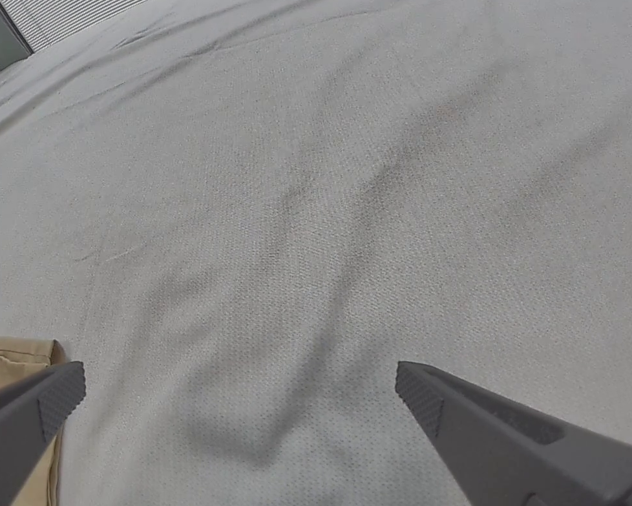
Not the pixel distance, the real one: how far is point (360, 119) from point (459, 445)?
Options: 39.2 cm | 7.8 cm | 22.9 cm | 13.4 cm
22.9 cm
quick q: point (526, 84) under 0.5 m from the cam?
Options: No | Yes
Yes
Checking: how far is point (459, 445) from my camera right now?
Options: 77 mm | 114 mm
77 mm
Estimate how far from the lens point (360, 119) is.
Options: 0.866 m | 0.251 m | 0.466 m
0.251 m
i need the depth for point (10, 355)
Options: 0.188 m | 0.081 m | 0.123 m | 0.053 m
0.188 m
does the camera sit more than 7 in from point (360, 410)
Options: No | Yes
No
